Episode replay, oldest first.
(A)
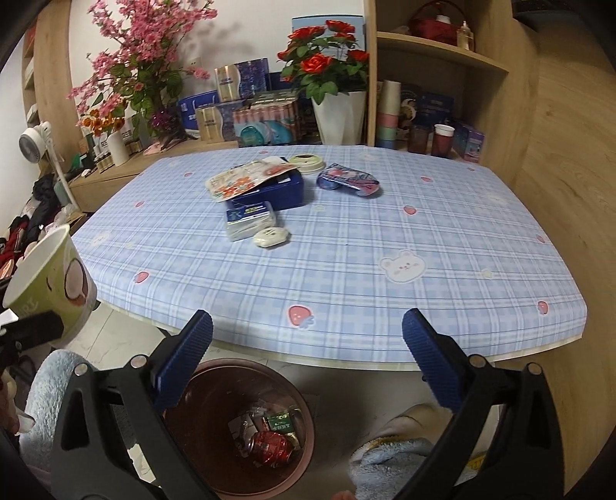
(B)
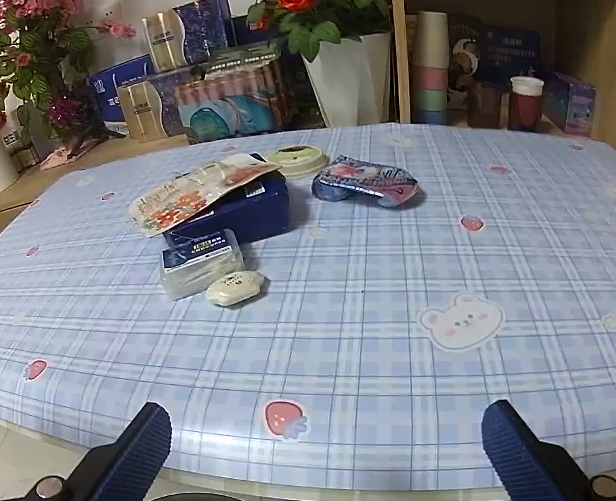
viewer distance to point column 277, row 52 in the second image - 0.77 m.
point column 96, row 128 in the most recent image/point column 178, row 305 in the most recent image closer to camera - Point column 178, row 305 in the most recent image.
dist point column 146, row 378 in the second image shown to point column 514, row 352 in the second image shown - 0.28 m.
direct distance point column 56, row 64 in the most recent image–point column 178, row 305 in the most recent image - 1.10 m.
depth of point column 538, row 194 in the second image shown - 0.42 m.
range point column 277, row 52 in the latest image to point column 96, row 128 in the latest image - 0.67 m.
